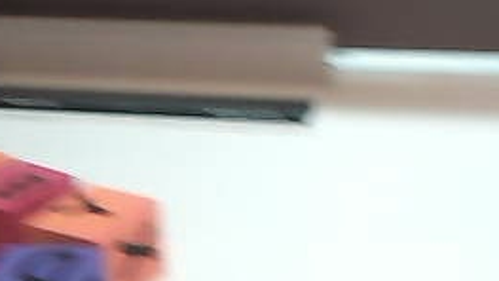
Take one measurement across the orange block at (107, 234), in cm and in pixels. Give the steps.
Real size ≈ 7.1 cm
Edges: (57, 198), (160, 272)
Size in the image = √((160 − 57)² + (272 − 198)²) = 127 px
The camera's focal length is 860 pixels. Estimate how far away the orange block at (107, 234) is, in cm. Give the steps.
Distance = focal length × real size / size in the image = 860 × 7.1 / 127 = 48.1 cm
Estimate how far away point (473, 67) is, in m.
0.816
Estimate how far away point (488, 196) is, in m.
0.584
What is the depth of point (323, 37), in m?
0.766
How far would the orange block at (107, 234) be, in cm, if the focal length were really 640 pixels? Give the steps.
Distance = focal length × real size / size in the image = 640 × 7.1 / 127 = 35.8 cm
